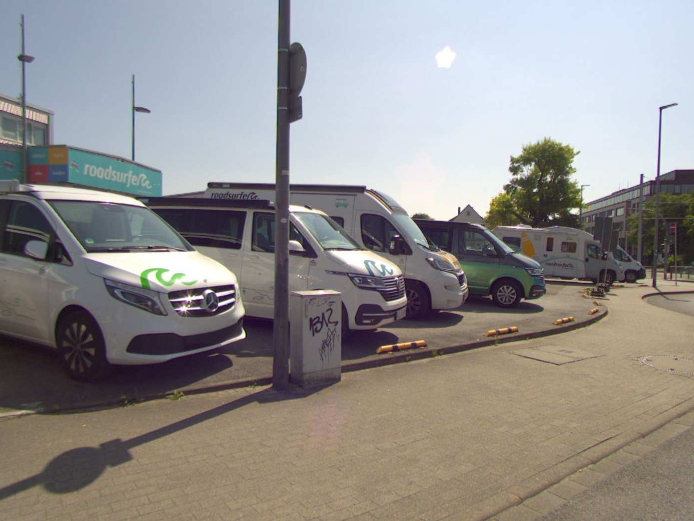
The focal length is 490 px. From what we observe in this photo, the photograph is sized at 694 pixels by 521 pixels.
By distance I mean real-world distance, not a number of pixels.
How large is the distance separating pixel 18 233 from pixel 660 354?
892 cm

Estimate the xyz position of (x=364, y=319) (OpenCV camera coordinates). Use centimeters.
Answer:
(24, 78, 686)

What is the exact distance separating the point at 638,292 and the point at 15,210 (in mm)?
22711

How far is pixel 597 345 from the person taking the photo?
8871 millimetres

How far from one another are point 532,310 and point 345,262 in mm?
6458

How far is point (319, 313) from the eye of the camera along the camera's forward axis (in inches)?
214

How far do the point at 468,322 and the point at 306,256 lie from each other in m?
3.88

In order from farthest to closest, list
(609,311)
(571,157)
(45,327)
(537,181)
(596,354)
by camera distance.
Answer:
(537,181), (571,157), (609,311), (596,354), (45,327)

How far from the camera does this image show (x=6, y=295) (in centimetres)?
531

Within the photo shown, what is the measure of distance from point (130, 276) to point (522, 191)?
175 feet

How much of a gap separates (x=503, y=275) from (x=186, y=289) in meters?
8.93

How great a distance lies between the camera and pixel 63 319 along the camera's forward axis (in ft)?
16.2

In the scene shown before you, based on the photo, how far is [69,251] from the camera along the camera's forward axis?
16.1 feet

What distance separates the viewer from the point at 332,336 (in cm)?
688

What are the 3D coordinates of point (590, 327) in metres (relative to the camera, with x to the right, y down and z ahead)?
(5.24, 1.39, 10.76)

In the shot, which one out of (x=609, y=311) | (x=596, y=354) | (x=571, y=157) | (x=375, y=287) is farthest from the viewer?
(x=571, y=157)

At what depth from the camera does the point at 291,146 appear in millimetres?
5204

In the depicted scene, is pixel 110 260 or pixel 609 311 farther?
pixel 609 311

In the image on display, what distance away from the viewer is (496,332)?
8.40 m

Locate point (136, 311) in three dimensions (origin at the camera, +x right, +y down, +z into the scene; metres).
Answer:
(-2.00, 0.46, 4.66)

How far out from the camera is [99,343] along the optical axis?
4689 millimetres

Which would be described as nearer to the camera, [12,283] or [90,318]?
[90,318]

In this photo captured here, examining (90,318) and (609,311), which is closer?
(90,318)
